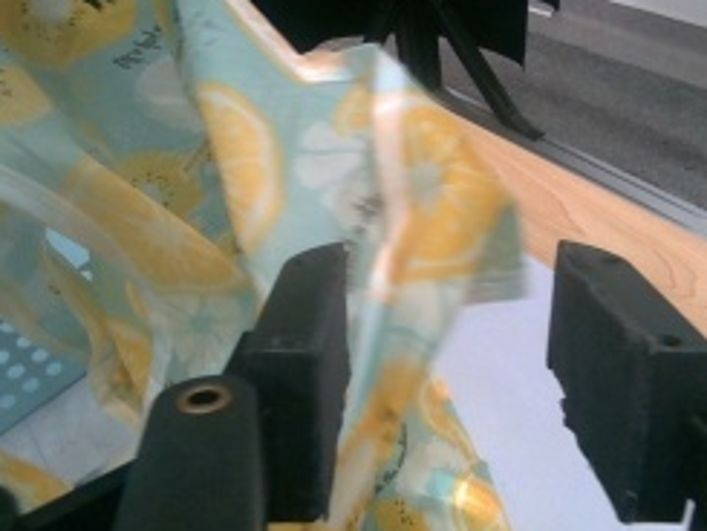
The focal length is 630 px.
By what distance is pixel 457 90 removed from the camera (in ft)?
5.311

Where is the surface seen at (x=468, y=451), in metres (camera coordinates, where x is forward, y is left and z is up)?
(0.285, -0.053, -0.085)

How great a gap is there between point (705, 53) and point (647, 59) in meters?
0.135

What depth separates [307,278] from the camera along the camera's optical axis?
0.088 m

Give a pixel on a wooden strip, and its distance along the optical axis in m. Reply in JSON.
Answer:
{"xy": [705, 272], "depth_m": 0.390}

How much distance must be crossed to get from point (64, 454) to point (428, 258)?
13.41 inches

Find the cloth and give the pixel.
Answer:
(217, 160)

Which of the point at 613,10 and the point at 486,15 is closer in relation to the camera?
the point at 486,15

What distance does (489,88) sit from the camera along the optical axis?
4.785 feet

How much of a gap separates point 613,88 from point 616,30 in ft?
0.852

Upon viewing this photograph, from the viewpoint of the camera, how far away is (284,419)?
0.237 ft

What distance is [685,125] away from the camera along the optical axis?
1379 mm

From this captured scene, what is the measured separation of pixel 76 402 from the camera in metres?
0.391

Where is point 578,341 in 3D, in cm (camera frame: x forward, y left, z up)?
(9.0, -3.3, -1.1)

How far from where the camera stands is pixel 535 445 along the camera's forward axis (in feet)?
1.056

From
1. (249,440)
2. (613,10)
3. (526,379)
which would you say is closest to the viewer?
(249,440)

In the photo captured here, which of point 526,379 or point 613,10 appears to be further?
point 613,10

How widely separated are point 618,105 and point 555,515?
1390 millimetres

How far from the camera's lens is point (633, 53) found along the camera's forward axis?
1.583 metres
